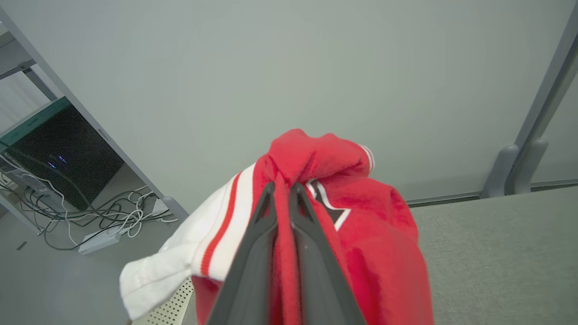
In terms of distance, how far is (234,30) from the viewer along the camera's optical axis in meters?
0.37

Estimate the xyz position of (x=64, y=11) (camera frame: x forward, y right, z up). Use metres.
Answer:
(0.347, -0.377, 0.251)

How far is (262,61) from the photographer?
398 mm

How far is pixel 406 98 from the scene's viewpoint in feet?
1.41

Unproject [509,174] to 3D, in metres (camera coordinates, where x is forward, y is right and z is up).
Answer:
(0.532, 0.545, -0.035)

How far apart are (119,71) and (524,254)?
0.67 metres

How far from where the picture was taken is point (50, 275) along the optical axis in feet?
2.94

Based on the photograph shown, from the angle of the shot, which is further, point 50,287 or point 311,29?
point 50,287

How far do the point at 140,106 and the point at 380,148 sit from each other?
0.53m

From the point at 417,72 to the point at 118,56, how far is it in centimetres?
54.3

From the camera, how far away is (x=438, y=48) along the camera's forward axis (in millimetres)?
366

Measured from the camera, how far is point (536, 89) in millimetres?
396

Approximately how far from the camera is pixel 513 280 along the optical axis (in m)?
0.22

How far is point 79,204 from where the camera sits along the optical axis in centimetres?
107.0

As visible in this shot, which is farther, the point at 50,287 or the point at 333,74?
the point at 50,287

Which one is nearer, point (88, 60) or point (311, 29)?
point (311, 29)

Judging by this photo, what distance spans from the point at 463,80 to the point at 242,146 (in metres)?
0.46
